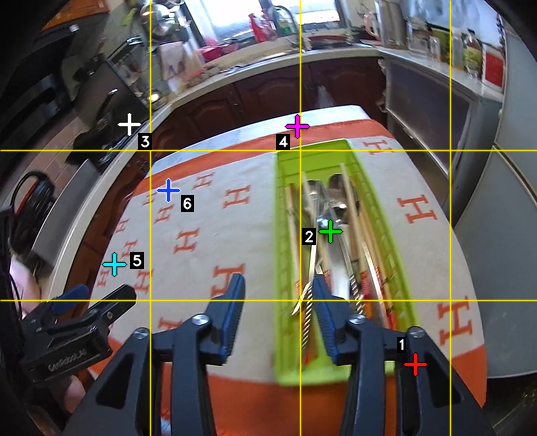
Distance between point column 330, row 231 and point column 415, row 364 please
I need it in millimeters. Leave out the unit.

180

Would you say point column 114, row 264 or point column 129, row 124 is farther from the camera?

point column 129, row 124

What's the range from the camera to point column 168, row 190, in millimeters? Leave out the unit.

434

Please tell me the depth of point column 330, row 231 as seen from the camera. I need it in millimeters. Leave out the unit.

223

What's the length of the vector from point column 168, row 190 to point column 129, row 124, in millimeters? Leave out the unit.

802

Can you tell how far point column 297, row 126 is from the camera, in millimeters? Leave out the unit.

438

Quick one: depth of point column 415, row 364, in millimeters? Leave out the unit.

49

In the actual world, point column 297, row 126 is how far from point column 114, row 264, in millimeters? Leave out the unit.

525

